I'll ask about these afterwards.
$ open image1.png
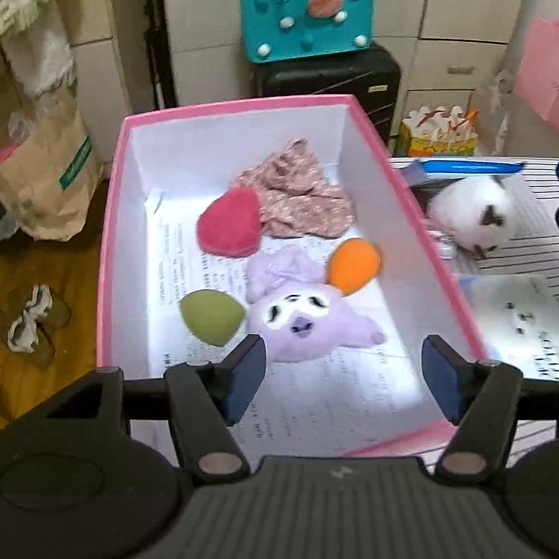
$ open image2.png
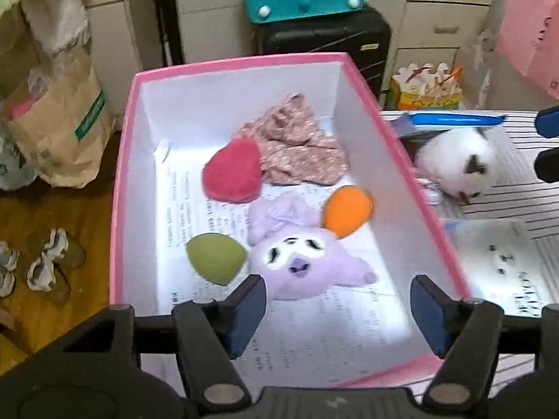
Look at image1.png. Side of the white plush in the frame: right.
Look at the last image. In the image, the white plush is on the right.
